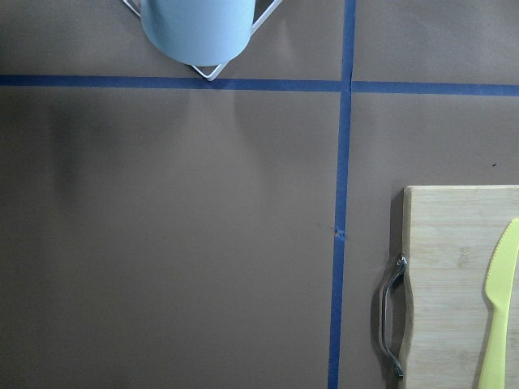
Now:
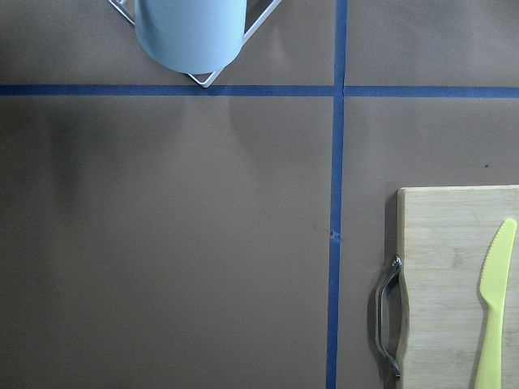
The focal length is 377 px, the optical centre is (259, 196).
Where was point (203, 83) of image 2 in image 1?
[208, 76]
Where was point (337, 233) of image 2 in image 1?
[342, 231]
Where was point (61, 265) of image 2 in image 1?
[61, 260]
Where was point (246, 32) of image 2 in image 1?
[253, 23]
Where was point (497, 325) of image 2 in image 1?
[502, 326]
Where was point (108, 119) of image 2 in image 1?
[110, 112]
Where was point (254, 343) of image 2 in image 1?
[256, 341]
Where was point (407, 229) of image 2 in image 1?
[413, 228]
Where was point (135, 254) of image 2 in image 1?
[137, 250]
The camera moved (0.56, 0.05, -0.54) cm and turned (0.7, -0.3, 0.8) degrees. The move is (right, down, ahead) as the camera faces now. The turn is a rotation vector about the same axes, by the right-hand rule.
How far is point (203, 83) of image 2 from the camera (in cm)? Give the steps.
In image 1: (208, 76)
Lens distortion: small
Corrected for the turn = (208, 76) rotated by (-0.7, 0.3, -0.8) degrees = (209, 82)
Shift in x = 209 - 203 = 6 px, too small to triangulate
Estimated depth ≈ 33.1 cm
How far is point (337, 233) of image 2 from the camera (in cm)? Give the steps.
In image 1: (342, 231)
Lens distortion: small
Corrected for the turn = (342, 231) rotated by (-0.7, 0.3, -0.8) degrees = (345, 235)
Shift in x = 345 - 337 = 8 px, too small to triangulate
Estimated depth ≈ 34.3 cm
